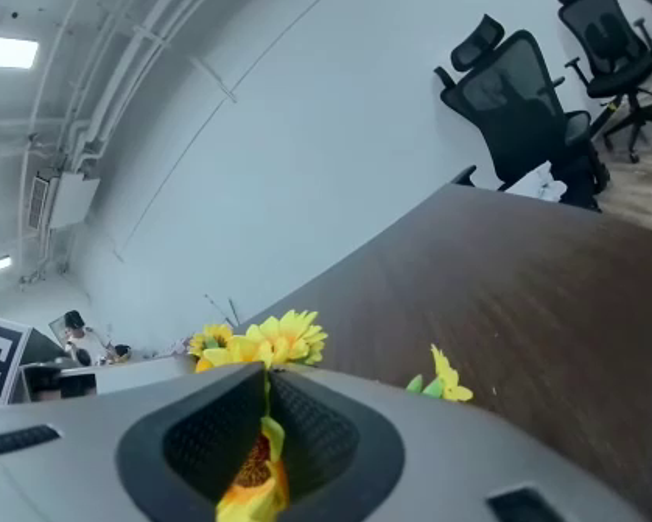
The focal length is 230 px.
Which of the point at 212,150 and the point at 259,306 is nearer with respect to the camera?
the point at 212,150

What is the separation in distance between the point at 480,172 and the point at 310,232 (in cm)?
131.4

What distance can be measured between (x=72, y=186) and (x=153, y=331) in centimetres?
221.2

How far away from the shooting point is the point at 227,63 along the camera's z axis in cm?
140.8

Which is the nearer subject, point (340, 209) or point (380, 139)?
point (380, 139)

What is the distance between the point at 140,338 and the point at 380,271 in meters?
3.958

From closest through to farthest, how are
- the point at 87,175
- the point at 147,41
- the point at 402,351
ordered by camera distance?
1. the point at 402,351
2. the point at 147,41
3. the point at 87,175

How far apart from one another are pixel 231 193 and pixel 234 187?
6.4 centimetres

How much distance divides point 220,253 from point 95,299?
3.130m

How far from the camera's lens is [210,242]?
79.85 inches

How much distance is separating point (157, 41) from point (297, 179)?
155.1 centimetres

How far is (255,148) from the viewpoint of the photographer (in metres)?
1.660

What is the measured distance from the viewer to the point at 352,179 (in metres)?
1.670

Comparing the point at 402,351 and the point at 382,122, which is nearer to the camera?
the point at 402,351

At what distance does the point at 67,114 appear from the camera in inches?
42.66

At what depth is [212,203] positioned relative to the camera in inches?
74.05

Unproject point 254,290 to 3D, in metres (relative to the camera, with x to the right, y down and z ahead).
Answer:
(-0.668, 0.289, 2.150)

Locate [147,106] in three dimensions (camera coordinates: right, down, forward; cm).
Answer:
(-167.6, -153.5, 157.9)

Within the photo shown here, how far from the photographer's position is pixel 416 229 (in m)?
0.565

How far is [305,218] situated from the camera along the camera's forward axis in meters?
1.826

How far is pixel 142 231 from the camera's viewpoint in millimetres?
2115

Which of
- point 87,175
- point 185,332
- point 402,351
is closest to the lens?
point 402,351

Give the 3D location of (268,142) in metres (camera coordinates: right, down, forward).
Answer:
(-0.411, -0.911, 1.633)
